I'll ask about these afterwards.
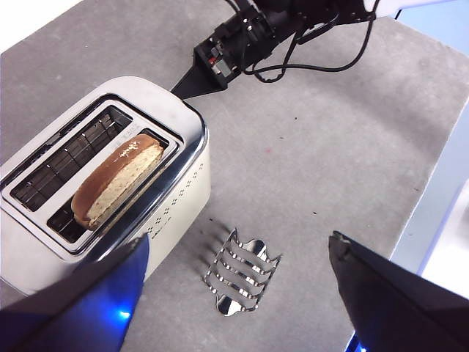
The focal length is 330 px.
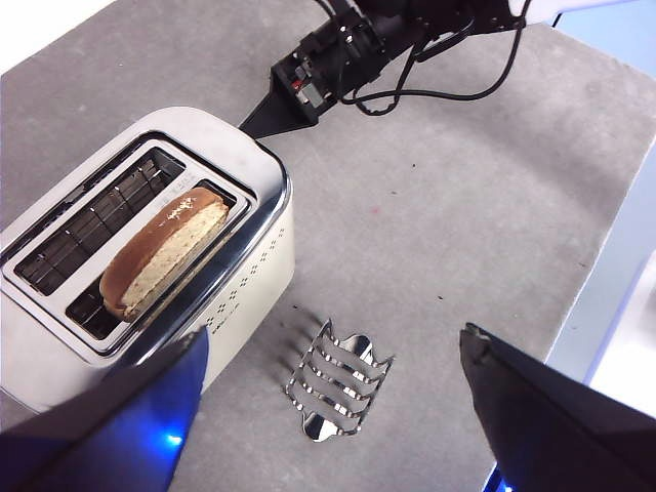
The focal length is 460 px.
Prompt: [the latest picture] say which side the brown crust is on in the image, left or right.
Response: left

